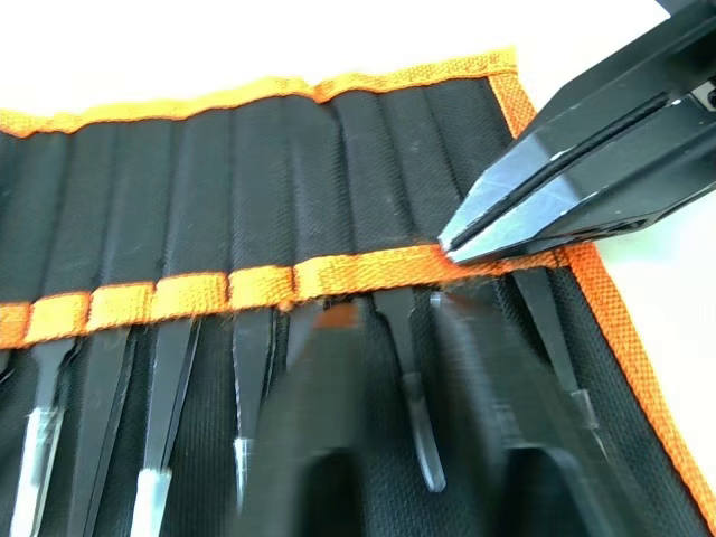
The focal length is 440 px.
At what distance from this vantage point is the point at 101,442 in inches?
3.69

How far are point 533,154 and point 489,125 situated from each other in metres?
0.037

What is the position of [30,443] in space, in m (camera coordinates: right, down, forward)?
(-0.071, 0.038, 0.093)

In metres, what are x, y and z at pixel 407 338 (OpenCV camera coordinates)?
(0.011, 0.016, 0.097)

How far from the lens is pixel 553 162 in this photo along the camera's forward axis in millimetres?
94

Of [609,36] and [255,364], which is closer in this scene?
[255,364]

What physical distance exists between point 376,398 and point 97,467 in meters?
0.061

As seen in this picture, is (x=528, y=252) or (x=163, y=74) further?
(x=163, y=74)

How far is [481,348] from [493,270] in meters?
0.036

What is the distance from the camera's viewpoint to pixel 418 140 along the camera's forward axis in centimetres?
12.7

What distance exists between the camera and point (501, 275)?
0.344ft

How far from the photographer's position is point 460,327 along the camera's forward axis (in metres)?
0.079

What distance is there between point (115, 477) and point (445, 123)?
12.3 centimetres

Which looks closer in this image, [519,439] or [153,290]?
[519,439]

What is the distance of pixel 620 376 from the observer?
92mm

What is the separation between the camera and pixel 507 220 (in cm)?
9.9

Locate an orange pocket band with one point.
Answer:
(196,293)

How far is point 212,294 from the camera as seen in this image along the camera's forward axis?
10.6 centimetres
